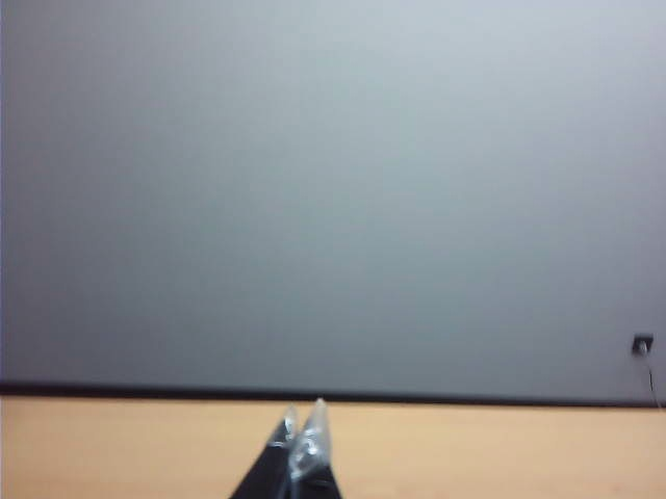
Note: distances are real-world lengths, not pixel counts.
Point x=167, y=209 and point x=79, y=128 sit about 25.7 cm from each other.
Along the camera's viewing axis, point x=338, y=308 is 129.8 cm out.
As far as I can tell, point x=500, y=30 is 106.0 cm from the camera.
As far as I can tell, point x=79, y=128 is 107.7 cm from the camera.
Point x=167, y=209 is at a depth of 114.4 cm.
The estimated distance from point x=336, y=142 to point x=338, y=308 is 45.5 cm.
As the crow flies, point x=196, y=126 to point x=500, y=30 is 71.5 cm.
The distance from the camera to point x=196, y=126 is 107.6 cm.
